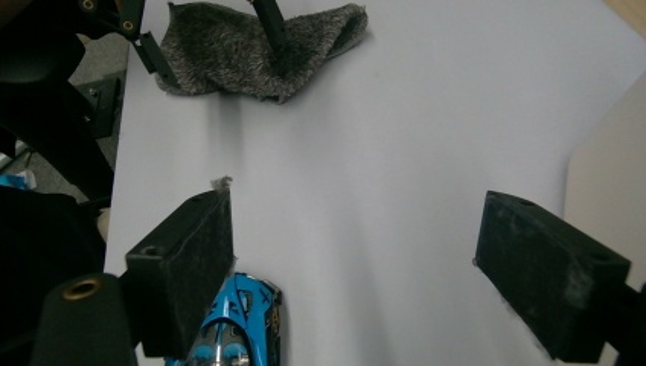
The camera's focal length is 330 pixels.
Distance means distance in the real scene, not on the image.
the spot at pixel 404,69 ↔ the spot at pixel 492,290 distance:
211 mm
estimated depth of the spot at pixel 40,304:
298 mm
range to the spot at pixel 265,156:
286 mm
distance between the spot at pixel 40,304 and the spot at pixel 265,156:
246 mm
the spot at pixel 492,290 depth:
218 mm
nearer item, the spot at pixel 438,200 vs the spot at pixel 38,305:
the spot at pixel 438,200
